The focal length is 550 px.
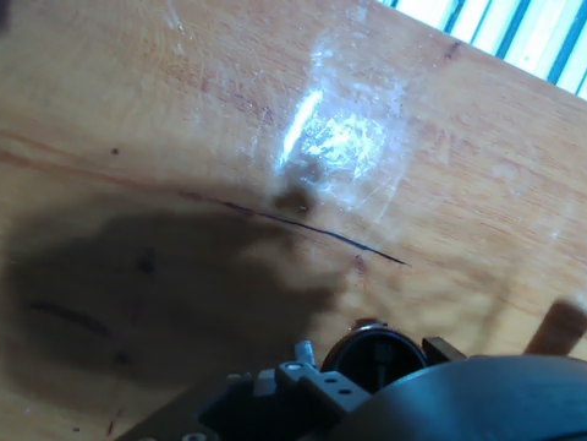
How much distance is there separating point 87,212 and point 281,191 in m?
0.14

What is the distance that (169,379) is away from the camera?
0.42 m

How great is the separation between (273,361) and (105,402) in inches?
5.18

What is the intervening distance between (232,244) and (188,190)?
0.05 metres

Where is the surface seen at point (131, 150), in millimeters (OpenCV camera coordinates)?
(-119, -51, 401)

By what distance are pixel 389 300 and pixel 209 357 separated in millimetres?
145

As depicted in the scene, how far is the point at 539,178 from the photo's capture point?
1.414 ft

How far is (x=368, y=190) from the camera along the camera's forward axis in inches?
16.55

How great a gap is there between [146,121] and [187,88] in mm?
39

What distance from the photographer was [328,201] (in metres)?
0.42

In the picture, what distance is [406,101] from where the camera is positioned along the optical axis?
41.6 centimetres

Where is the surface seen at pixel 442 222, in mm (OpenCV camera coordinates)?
(114, 1, 428)

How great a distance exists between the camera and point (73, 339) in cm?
41.2

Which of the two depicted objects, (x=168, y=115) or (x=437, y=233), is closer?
(x=168, y=115)

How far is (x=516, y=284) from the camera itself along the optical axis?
1.440 feet

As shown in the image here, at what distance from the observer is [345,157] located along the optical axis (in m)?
0.42

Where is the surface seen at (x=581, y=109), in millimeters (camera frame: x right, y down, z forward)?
(217, -83, 428)

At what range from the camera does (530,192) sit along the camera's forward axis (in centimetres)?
43.2

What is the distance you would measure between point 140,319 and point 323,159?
183 millimetres
